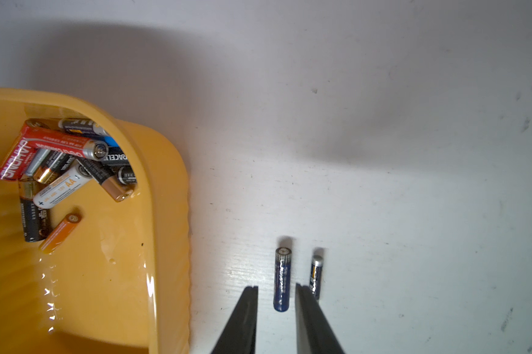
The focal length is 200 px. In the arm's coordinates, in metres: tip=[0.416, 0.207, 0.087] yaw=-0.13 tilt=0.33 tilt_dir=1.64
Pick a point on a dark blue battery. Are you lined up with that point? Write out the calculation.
Dark blue battery: at (282, 252)
Spot straight below the gripper: (280, 233)
Offset right in the picture ≈ 0.003 m
Offset up in the picture ≈ -0.012 m
Picture right, in the arm's axes = (cos(yaw), sin(yaw)) = (cos(-0.13), sin(-0.13)) = (0.992, -0.130)
Picture up, in the arm's axes = (-sin(yaw), cos(yaw)) = (0.130, 0.992)
Move = offset right * picture right + offset up * picture up = 0.003 * (0.992, -0.130) + (-0.012) * (0.130, 0.992) = (0.001, -0.012) m
Goal = tip + move = (0.416, 0.207) + (0.001, -0.012) = (0.417, 0.195) m
Distance to move = sqrt(0.001^2 + (-0.012)^2) = 0.012 m
Lined up (within 0.02 m)? 0.012 < 0.02, so yes
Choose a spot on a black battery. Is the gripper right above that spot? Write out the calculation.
Black battery: at (35, 216)
Spot straight below the gripper: (280, 233)
Offset right in the picture ≈ -0.203 m
Offset up in the picture ≈ 0.011 m
Picture right, in the arm's axes = (cos(yaw), sin(yaw)) = (cos(-0.13), sin(-0.13)) = (0.992, -0.130)
Picture up, in the arm's axes = (-sin(yaw), cos(yaw)) = (0.130, 0.992)
Move = offset right * picture right + offset up * picture up = -0.203 * (0.992, -0.130) + 0.011 * (0.130, 0.992) = (-0.200, 0.037) m
Goal = tip + move = (0.416, 0.207) + (-0.200, 0.037) = (0.216, 0.244) m
Distance to move = sqrt((-0.200)^2 + 0.037^2) = 0.203 m
Lined up (within 0.02 m)? 0.203 >= 0.02, so no
